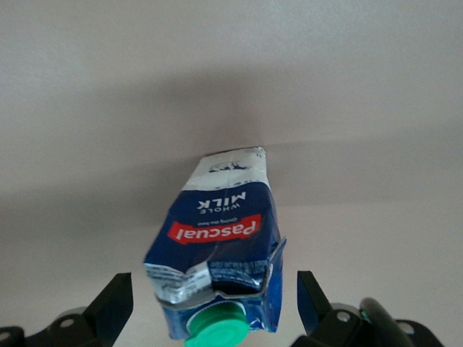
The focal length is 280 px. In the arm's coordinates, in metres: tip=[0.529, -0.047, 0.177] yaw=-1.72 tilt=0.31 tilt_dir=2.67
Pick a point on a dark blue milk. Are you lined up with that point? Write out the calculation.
Dark blue milk: pixel (218, 239)
Spot straight below the gripper: (214, 276)
Offset right in the picture ≈ 0.002 m
Offset up in the picture ≈ 0.025 m
Picture right, in the arm's axes = (cos(yaw), sin(yaw)) = (cos(-1.72), sin(-1.72)) = (-0.149, -0.989)
Picture up, in the arm's axes = (-sin(yaw), cos(yaw)) = (0.989, -0.149)
Move = offset right × picture right + offset up × picture up = 0.002 × (-0.149, -0.989) + 0.025 × (0.989, -0.149) = (0.024, -0.006) m
Target = tip + move = (0.529, -0.047) + (0.024, -0.006) = (0.553, -0.053) m
Length of the move = √(0.024² + (-0.006)²) = 0.025 m
Lined up (within 0.02 m)? 0.025 ≥ 0.02, so no
